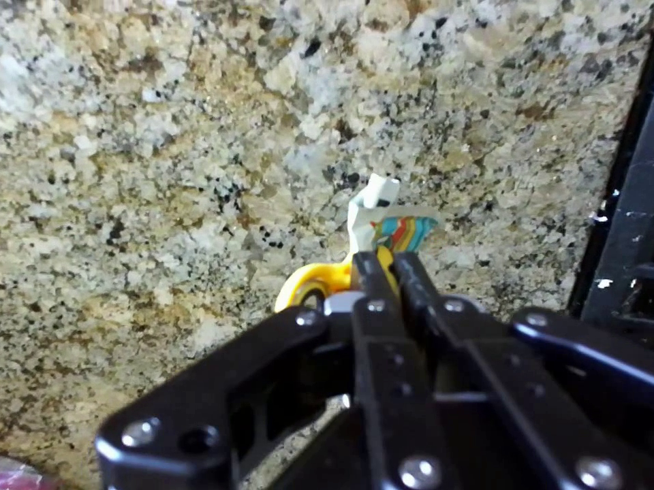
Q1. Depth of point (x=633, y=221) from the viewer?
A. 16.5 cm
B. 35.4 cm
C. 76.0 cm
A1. B

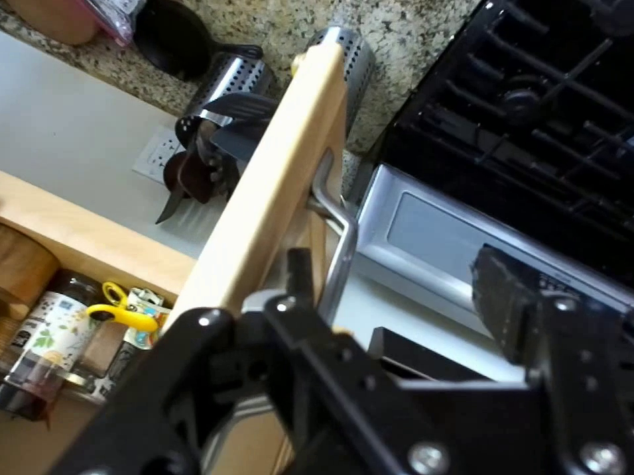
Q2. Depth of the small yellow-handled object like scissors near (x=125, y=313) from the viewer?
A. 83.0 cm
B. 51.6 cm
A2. B

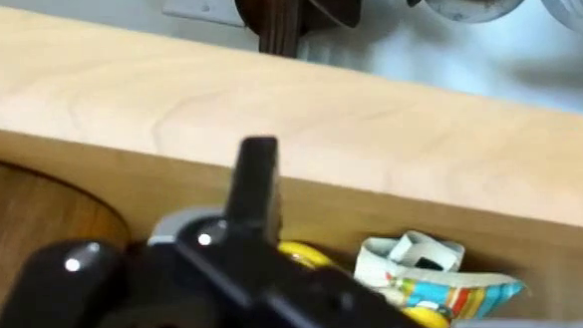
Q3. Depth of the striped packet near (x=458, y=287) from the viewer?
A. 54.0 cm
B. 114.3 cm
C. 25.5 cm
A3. C

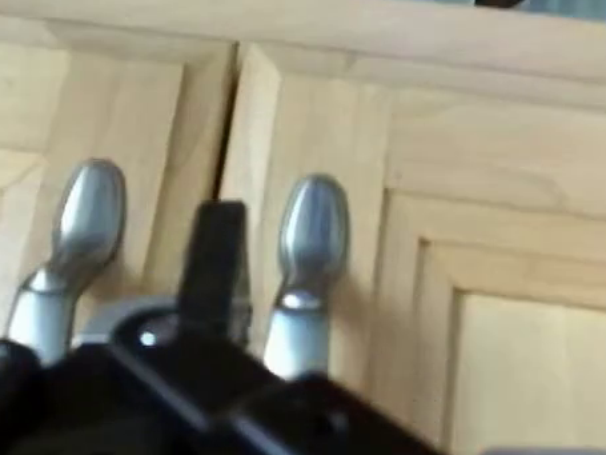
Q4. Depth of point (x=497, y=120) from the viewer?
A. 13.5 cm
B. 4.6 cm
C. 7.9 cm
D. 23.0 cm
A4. D

